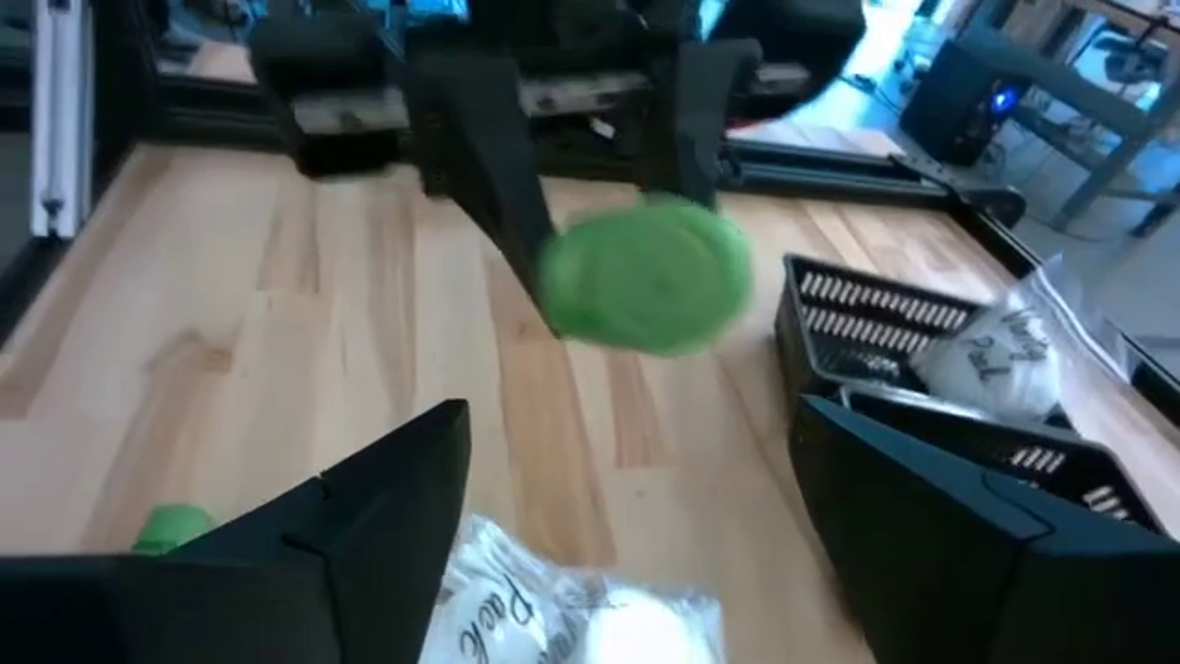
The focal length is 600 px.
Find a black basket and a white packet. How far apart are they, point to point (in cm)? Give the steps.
Black basket: pixel (1035, 452), depth ≈ 31.6 cm
White packet: pixel (526, 611), depth ≈ 21.5 cm
Difference across the image ≈ 26.3 cm
Depth difference = 31.6 - 21.5 = 10.1 cm
Total distance = √(difference across the image² + depth difference²) = √(26.3² + 10.1²) = 28.2 cm
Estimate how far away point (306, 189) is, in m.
0.42
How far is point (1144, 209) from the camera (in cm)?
303.0
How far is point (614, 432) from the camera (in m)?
0.32
